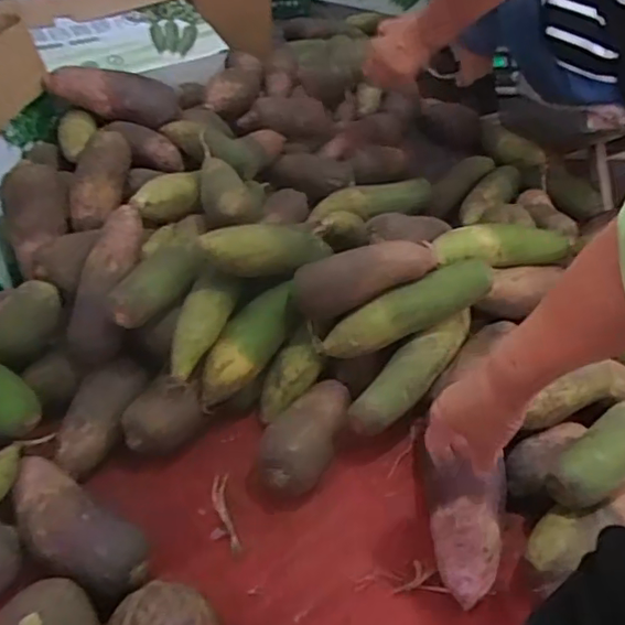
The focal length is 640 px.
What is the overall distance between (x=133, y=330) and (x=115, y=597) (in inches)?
10.68

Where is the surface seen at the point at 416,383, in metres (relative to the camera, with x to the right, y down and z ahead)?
(0.113, 0.077, 0.695)

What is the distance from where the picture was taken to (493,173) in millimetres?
1065

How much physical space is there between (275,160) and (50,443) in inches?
22.16

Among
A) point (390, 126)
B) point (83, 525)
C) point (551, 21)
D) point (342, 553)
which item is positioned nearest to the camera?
point (83, 525)

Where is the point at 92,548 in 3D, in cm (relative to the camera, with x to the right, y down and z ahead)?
(-19.6, 20.9, 56.9)

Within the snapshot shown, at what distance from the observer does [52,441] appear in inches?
26.84

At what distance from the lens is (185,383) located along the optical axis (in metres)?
0.69

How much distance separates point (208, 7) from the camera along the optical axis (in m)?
1.45

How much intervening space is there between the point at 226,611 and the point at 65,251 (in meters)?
0.44

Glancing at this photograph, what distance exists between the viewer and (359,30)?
5.125 ft

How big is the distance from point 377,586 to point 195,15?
43.26 inches

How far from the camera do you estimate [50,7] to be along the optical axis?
1.19 meters

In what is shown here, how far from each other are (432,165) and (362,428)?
66.8cm

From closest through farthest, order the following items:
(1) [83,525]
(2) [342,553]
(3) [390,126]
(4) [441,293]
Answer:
(1) [83,525] → (2) [342,553] → (4) [441,293] → (3) [390,126]

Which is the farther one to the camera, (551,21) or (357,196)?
(357,196)

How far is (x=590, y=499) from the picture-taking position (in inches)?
23.97

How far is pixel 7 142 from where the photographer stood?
93.8 cm

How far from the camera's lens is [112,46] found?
1.19 meters

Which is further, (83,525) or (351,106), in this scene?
(351,106)

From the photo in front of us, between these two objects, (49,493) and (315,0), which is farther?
(315,0)

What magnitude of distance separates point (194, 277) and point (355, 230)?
22.3cm

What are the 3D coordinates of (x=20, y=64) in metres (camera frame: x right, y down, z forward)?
(-0.423, -0.359, 0.928)
